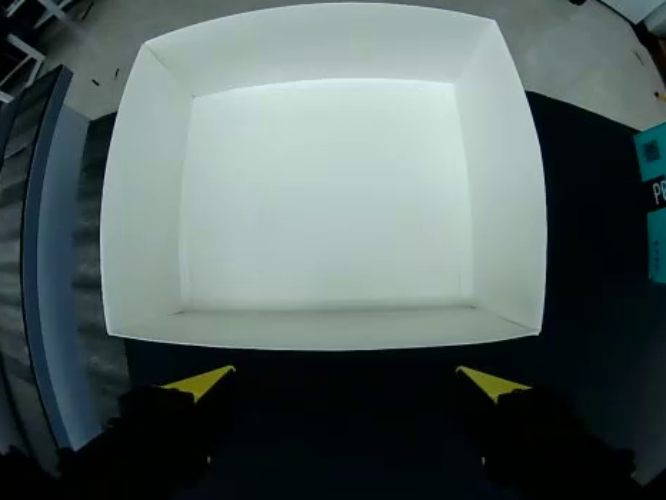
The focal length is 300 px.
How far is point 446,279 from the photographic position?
340 millimetres

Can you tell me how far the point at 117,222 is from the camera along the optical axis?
0.238 meters

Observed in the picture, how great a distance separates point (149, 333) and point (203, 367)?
0.512 feet

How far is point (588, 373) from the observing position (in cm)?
32.6

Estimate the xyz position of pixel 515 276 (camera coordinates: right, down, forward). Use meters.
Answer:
(0.169, 0.024, 0.244)

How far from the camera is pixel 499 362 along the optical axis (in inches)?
13.23

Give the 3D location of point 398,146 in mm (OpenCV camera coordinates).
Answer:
(78, -127, 347)

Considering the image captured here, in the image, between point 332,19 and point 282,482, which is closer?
point 332,19

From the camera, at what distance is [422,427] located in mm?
337

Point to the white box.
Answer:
(322, 325)

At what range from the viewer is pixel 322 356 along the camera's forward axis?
0.348 m

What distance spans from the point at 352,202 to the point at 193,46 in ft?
0.884

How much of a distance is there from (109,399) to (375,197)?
531 mm

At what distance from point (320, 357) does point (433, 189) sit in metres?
0.245

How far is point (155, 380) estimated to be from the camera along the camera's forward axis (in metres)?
0.354

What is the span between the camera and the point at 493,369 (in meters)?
0.336

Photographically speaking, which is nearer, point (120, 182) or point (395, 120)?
point (120, 182)
